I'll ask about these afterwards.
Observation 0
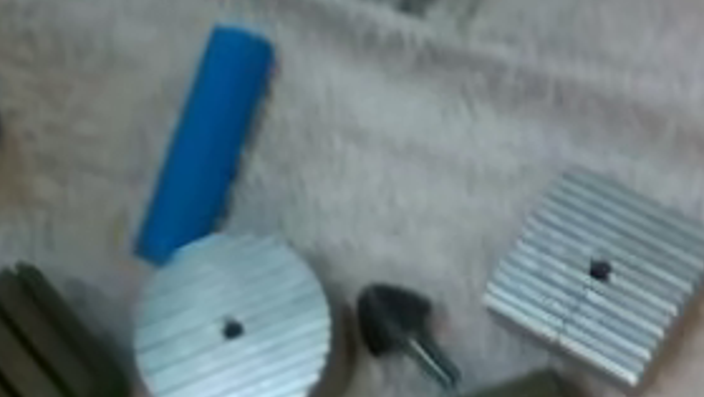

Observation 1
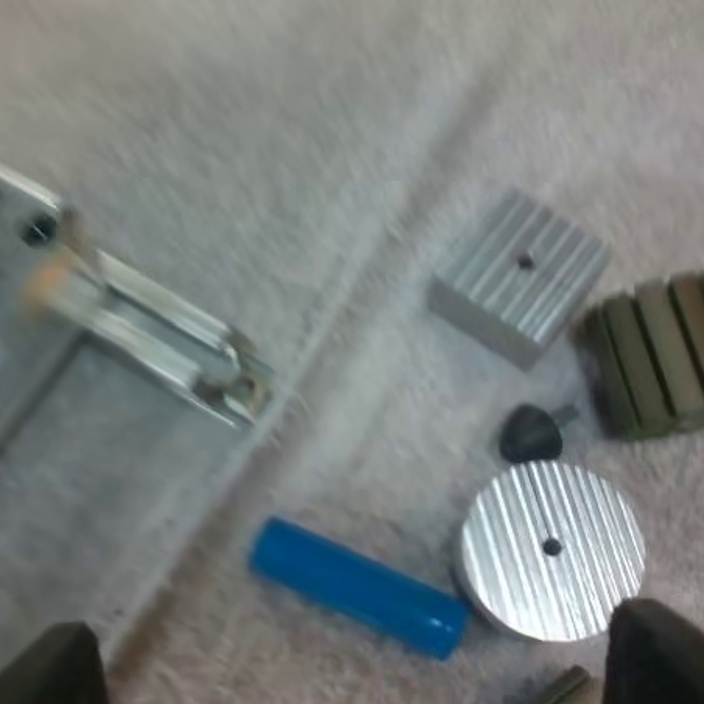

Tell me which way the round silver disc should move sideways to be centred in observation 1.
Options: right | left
left

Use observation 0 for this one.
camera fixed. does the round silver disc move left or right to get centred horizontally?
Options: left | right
right

